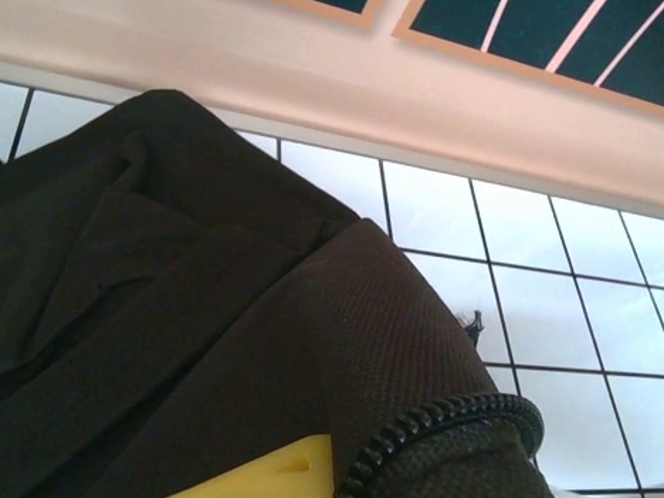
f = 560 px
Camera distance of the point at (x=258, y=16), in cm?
Its depth is about 44.3 centimetres.
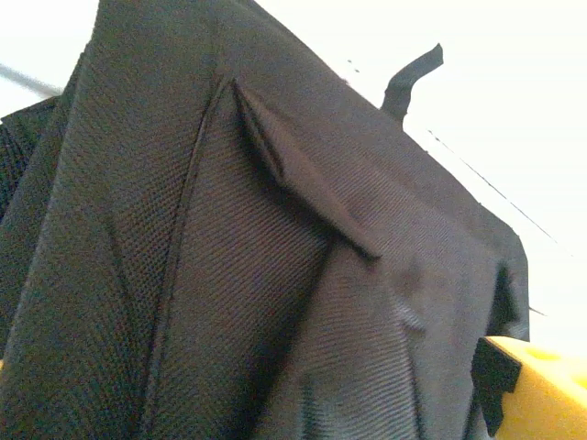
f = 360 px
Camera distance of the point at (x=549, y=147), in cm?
Its depth is about 46.9 centimetres.
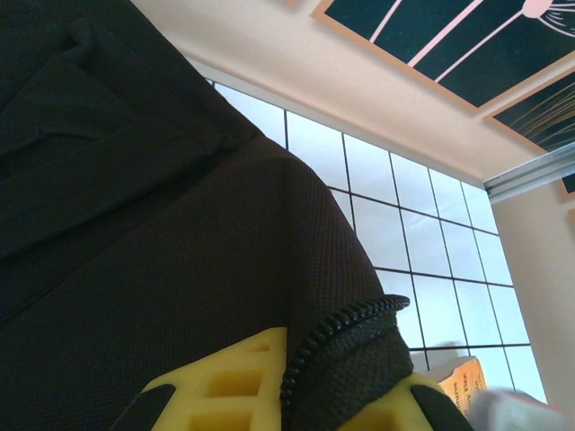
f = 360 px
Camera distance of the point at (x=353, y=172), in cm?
Its depth is about 49.8 centimetres.
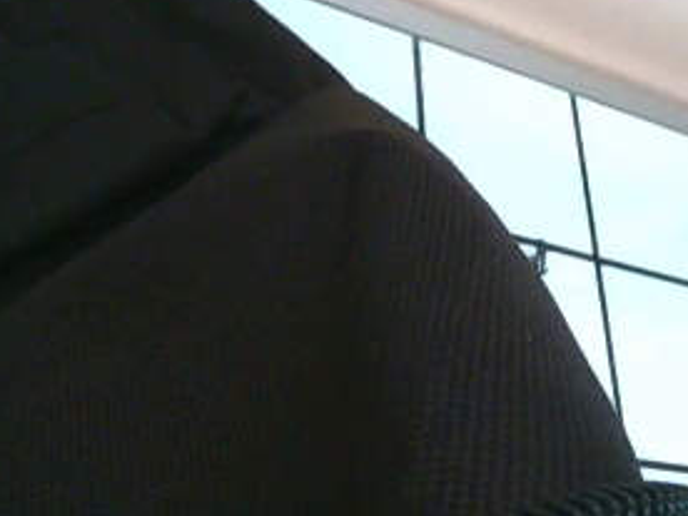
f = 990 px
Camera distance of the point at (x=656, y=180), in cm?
Its depth is about 53.4 centimetres.
